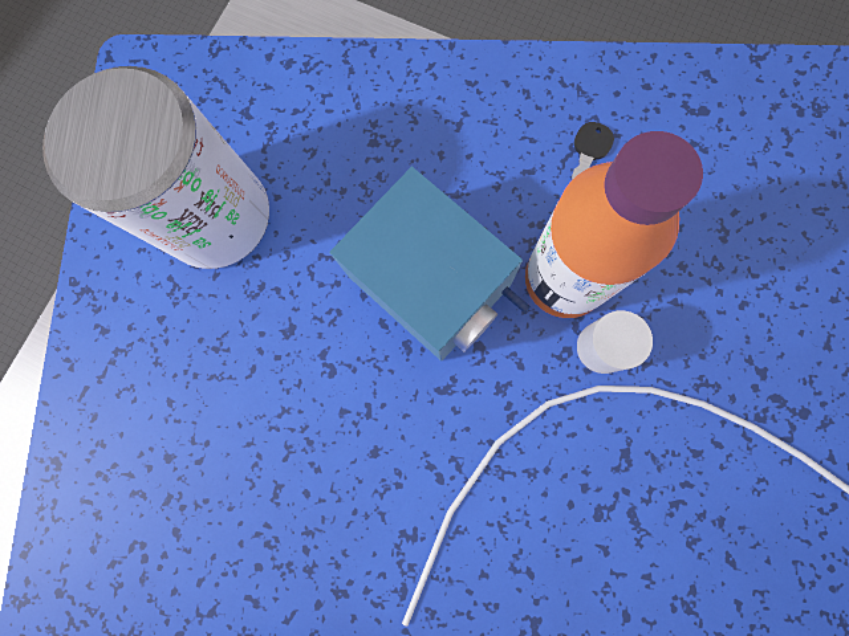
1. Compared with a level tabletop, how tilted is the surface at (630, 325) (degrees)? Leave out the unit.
0
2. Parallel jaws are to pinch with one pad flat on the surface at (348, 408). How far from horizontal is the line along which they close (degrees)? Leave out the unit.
90
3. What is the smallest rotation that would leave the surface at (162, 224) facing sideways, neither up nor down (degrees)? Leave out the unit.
0
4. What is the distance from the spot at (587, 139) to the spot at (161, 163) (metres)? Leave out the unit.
0.252
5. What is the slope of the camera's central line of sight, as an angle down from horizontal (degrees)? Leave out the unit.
80
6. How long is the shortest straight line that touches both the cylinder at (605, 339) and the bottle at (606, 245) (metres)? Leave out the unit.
0.007
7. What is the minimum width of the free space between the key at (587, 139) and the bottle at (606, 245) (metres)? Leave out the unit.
0.036
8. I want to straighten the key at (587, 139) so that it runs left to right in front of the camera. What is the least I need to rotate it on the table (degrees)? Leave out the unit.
64
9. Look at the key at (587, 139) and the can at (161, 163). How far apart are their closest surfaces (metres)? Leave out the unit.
0.198
